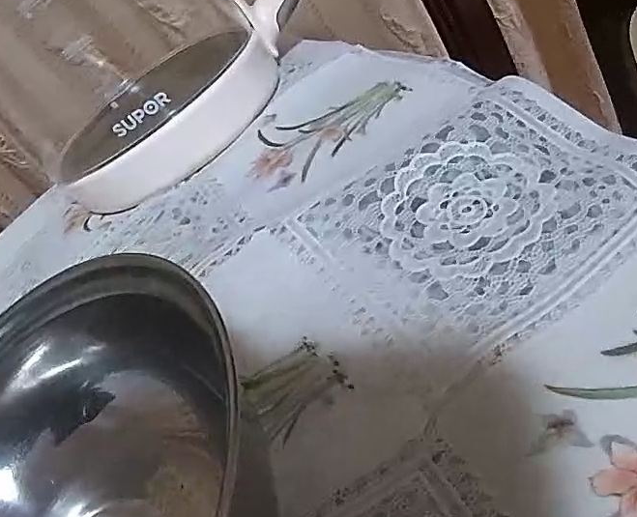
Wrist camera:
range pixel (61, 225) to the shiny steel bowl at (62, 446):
22.5 cm
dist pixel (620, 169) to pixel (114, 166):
23.0 cm
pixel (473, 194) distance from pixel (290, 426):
9.1 cm
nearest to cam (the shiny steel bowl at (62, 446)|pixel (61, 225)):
the shiny steel bowl at (62, 446)
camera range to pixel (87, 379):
16.3 cm
